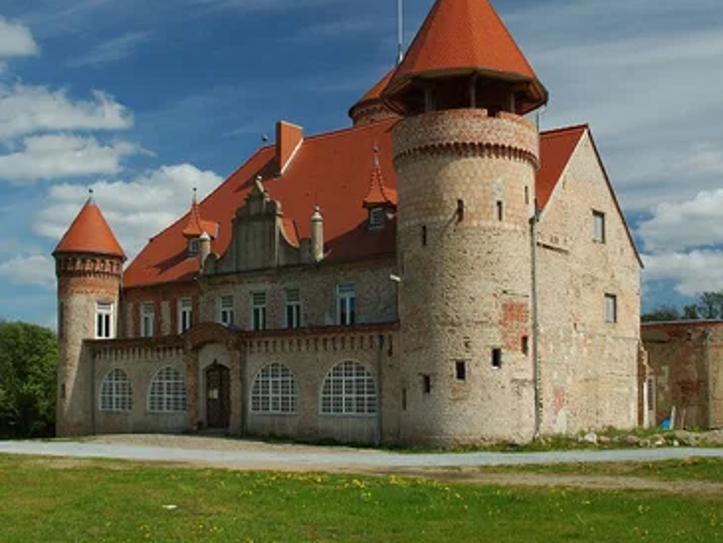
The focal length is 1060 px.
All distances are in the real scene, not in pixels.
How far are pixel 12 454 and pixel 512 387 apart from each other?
52.3ft

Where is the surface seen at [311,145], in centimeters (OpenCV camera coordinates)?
(-232, -592, 4980)

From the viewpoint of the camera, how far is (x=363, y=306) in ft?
133

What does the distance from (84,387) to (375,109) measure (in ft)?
64.6

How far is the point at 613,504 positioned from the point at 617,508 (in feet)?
1.45

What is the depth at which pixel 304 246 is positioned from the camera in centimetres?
4271

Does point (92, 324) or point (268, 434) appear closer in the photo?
point (268, 434)

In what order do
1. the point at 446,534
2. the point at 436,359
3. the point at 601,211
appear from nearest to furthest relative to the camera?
the point at 446,534
the point at 436,359
the point at 601,211

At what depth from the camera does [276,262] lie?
43620 mm

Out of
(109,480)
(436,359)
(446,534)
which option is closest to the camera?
(446,534)

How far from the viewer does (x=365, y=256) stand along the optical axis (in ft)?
133

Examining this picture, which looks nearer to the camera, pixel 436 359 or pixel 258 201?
pixel 436 359

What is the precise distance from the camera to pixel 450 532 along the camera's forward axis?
14907mm

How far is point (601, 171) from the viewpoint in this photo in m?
43.5

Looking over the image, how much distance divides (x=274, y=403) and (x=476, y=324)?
9.78 m

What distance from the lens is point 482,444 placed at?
34.9 meters

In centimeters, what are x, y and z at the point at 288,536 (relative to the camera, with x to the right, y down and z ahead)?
(-100, 361, 1466)

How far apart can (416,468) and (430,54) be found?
16.0 metres

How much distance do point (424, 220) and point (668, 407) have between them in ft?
57.9

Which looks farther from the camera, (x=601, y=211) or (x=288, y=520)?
(x=601, y=211)

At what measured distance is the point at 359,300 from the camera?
1609 inches

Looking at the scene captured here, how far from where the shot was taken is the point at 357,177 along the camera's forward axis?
148 ft

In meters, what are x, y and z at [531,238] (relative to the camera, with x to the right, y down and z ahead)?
(6.02, -1.16, 37.27)
